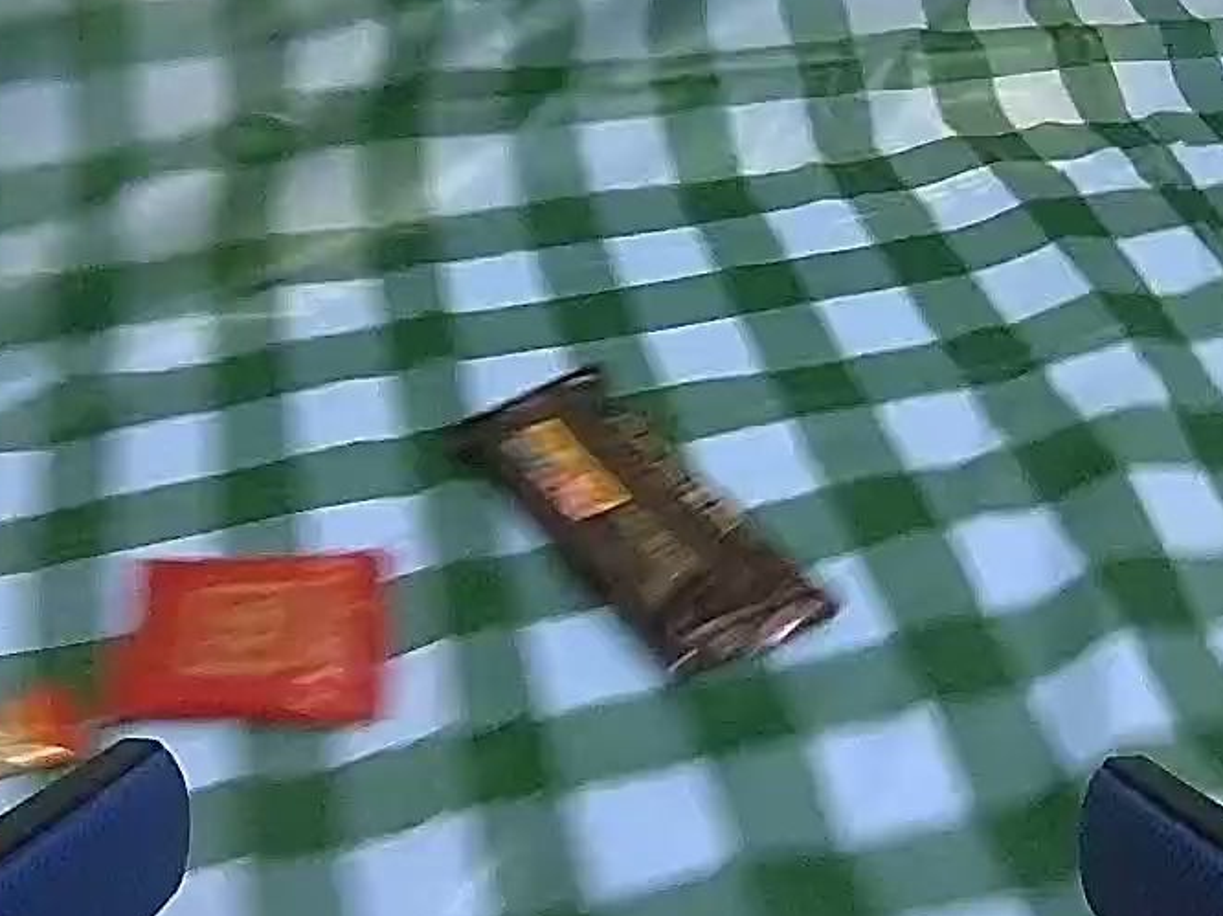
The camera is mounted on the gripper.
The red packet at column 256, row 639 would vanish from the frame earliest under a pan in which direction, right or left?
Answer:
Right.
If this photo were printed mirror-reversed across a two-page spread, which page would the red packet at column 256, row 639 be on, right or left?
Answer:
Right.
